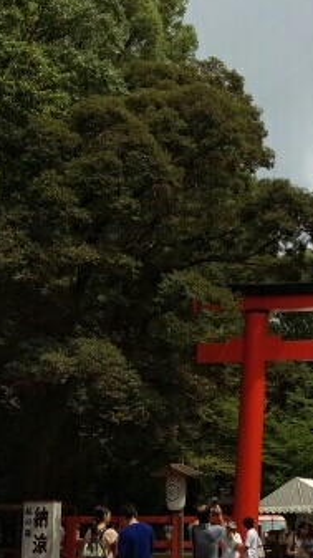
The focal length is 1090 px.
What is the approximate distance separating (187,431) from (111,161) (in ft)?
24.1

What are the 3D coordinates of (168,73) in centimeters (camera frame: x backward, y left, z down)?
(-2491, -27, -463)

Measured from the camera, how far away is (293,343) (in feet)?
75.7

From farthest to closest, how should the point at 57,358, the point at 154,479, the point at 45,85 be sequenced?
the point at 154,479 > the point at 45,85 > the point at 57,358

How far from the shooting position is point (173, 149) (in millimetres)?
22627

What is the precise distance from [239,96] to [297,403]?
21090 mm

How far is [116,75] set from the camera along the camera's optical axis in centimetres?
2528

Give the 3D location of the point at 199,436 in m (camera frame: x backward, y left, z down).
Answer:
(-30.74, -1.22, 4.47)

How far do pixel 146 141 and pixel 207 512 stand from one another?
11.2m

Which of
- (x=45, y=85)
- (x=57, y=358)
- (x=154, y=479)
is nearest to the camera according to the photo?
(x=57, y=358)

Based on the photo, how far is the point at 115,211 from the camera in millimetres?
21213

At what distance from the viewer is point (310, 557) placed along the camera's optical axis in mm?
15185

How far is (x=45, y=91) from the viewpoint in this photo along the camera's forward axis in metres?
23.1

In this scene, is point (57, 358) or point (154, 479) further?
point (154, 479)

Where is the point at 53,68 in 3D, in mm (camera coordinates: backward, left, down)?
(-23631, 2167, -4462)

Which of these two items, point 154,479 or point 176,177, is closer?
point 176,177

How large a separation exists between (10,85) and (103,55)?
17.3ft

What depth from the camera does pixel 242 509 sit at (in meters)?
22.1

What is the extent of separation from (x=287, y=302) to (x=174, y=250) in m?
2.66

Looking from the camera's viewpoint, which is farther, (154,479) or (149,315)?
(154,479)

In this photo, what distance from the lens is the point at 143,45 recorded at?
30.6 metres

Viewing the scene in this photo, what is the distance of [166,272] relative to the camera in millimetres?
23578

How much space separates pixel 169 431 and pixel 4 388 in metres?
3.65
